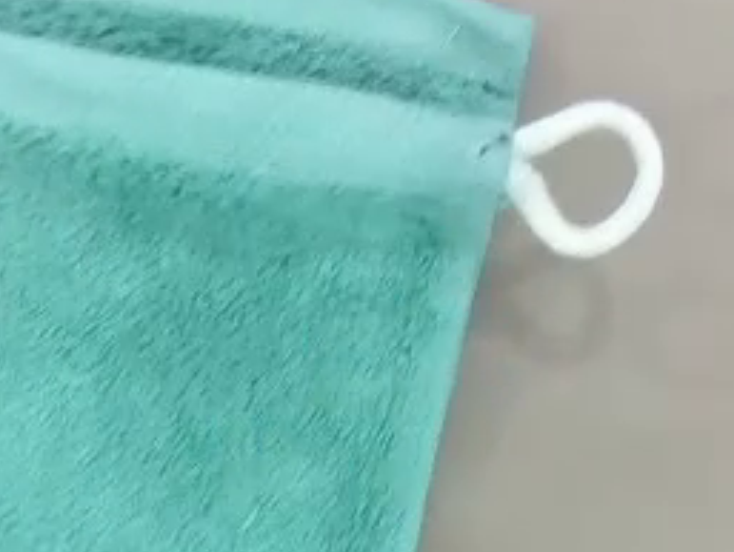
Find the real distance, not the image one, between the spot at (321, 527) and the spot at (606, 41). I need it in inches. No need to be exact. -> Roughly 5 in.
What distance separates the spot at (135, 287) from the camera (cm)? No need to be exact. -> It's 21 cm away.
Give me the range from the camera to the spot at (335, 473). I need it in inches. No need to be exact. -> I'd estimate 9 in.
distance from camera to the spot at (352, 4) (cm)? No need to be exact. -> Depth: 22 cm.
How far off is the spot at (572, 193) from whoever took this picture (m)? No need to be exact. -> Estimated at 0.22 m.
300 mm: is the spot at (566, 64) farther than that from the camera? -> No
